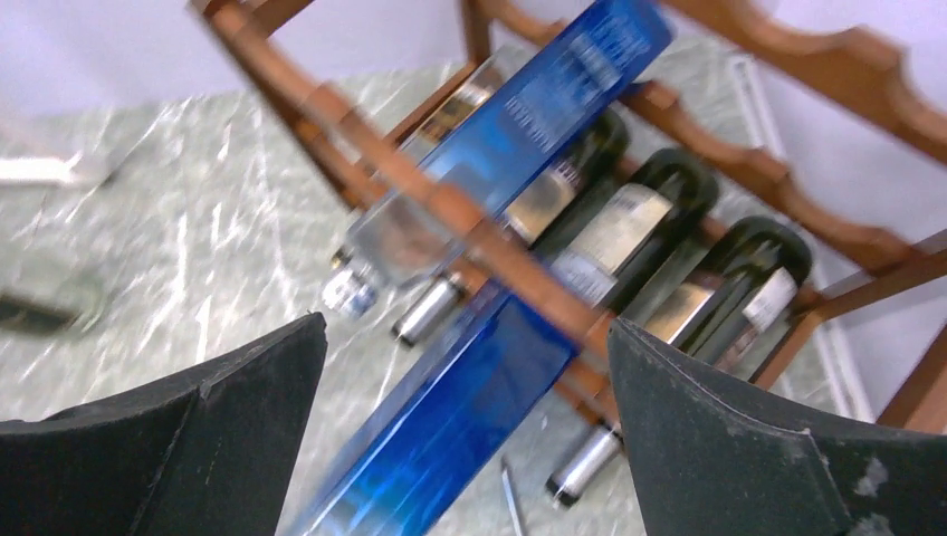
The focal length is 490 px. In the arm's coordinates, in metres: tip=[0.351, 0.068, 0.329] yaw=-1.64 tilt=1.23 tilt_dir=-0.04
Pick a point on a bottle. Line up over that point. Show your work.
Bottle: pixel (735, 293)
Where the gripper would land: (499, 383)
Gap right in the image ≈ 0.182 m
Gap up in the image ≈ 0.080 m
Image right, in the arm's axes = (cos(yaw), sin(yaw)) = (cos(-1.64), sin(-1.64)) = (-0.069, -0.998)
Image up, in the arm's axes = (-sin(yaw), cos(yaw)) = (0.998, -0.069)
Move = gap right × image right + gap up × image up = 0.182 × (-0.069, -0.998) + 0.080 × (0.998, -0.069) = (0.067, -0.187) m
New position = tip + move = (0.351, 0.068) + (0.067, -0.187) = (0.418, -0.119) m
Length of the move = √(0.067² + (-0.187)²) = 0.199 m
Lined up before the move (within 0.02 m)? 0.199 ≥ 0.02, so no
